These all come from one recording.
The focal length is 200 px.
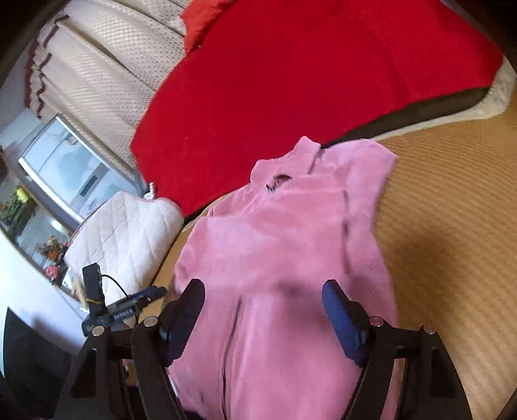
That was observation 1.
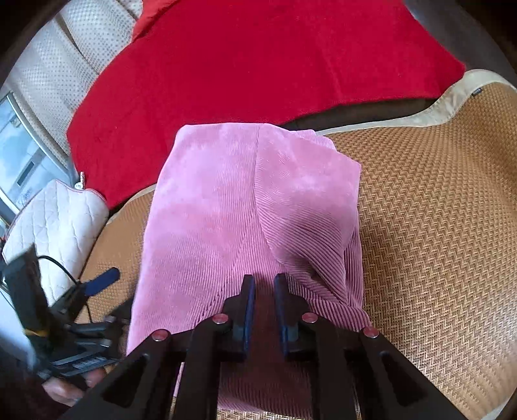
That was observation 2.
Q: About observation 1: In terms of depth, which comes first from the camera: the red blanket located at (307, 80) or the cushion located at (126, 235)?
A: the red blanket
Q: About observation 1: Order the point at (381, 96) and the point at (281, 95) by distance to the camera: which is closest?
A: the point at (381, 96)
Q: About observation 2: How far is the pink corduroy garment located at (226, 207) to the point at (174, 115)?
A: roughly 404 millimetres
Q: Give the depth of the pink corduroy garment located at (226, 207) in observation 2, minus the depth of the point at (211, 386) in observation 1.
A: -24 millimetres
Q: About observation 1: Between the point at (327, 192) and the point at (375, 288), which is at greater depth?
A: the point at (327, 192)
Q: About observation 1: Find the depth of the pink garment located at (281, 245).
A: roughly 236 millimetres
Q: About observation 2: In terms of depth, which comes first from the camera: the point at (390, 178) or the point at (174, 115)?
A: the point at (390, 178)
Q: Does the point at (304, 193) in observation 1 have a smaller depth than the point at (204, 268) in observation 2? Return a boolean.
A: false
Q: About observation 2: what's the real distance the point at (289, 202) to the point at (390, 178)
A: roughly 138 millimetres
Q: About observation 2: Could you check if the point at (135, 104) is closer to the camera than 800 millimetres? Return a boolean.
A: true
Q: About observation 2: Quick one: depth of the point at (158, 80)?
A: roughly 369 millimetres
